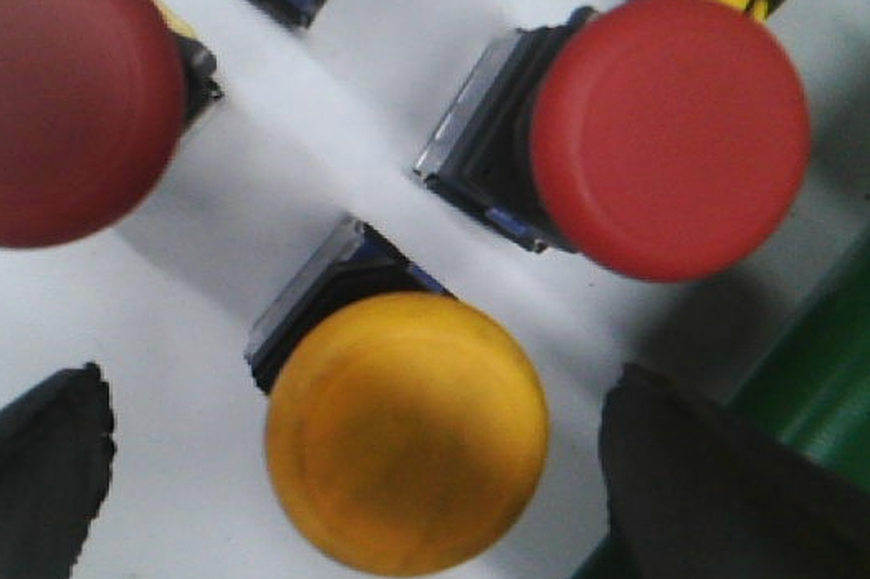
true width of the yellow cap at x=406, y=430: 3.7 cm
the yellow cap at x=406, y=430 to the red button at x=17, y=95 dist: 6.3 cm
